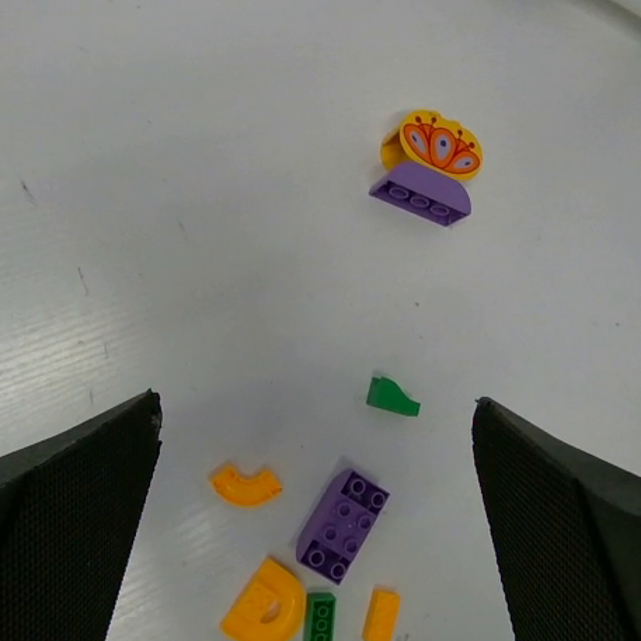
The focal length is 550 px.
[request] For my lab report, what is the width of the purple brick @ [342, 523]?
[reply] 0.037m
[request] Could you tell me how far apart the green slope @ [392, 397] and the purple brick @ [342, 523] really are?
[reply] 0.085m
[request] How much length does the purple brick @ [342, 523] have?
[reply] 0.062m
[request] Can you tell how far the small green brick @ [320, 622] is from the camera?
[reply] 0.337m
